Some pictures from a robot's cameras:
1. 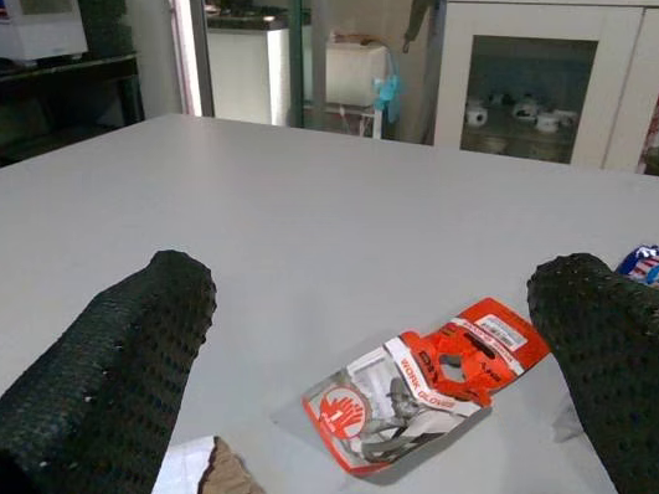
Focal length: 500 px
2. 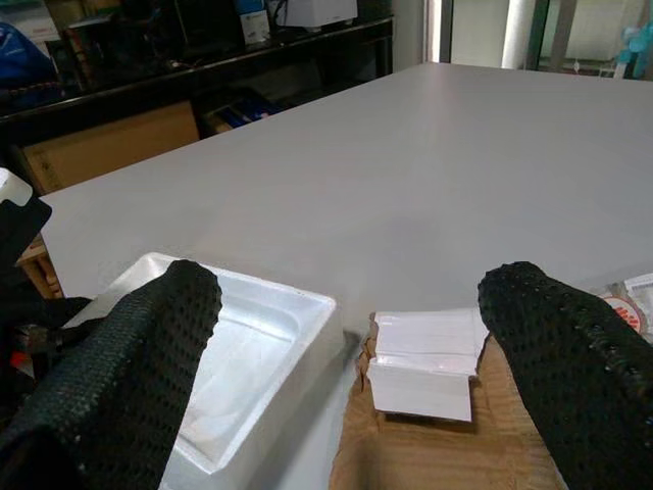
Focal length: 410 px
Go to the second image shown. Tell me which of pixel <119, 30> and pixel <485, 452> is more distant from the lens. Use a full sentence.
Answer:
Out of pixel <119, 30> and pixel <485, 452>, the one further from the camera is pixel <119, 30>.
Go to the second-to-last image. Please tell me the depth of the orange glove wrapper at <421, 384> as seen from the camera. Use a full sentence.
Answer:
The distance from the camera to the orange glove wrapper at <421, 384> comes out to 265 millimeters.
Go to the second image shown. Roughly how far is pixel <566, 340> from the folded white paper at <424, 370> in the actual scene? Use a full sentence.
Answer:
The distance from pixel <566, 340> to the folded white paper at <424, 370> is 126 millimeters.
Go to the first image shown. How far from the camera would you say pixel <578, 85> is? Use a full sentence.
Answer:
Pixel <578, 85> is at a depth of 957 millimeters.
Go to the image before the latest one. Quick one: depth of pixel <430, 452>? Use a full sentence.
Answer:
The distance from the camera to pixel <430, 452> is 235 millimeters.
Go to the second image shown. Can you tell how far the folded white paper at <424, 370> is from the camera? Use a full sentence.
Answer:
The camera sees the folded white paper at <424, 370> at a depth of 190 millimeters.
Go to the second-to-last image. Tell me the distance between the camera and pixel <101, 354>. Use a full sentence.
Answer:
The distance from the camera to pixel <101, 354> comes out to 66 millimeters.
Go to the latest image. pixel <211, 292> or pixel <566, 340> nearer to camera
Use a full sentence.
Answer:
Measured from the camera, the closer of pixel <211, 292> and pixel <566, 340> is pixel <566, 340>.
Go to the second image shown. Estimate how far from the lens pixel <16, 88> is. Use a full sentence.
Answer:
Seen from the camera, pixel <16, 88> lies at a depth of 1050 millimeters.
